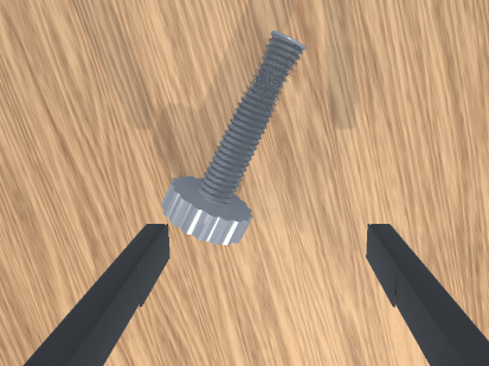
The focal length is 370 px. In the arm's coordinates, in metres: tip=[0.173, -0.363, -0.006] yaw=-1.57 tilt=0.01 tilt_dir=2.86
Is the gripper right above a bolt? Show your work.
Bolt: at (232, 158)
Where the gripper would land: (268, 202)
Gap right in the picture ≈ -0.018 m
Gap up in the picture ≈ 0.035 m
Picture right, in the arm's axes = (cos(yaw), sin(yaw)) = (cos(-1.57), sin(-1.57)) = (0.001, -1.000)
Picture up, in the arm's axes = (-sin(yaw), cos(yaw)) = (1.000, 0.001)
Move = gap right · picture right + gap up · picture up = -0.018 · (0.001, -1.000) + 0.035 · (1.000, 0.001) = (0.035, 0.018) m
Goal = tip + move = (0.173, -0.363) + (0.035, 0.018) = (0.208, -0.345) m
Length of the move = √(0.035² + 0.018²) = 0.039 m
Lined up (within 0.02 m)? 0.039 ≥ 0.02, so no
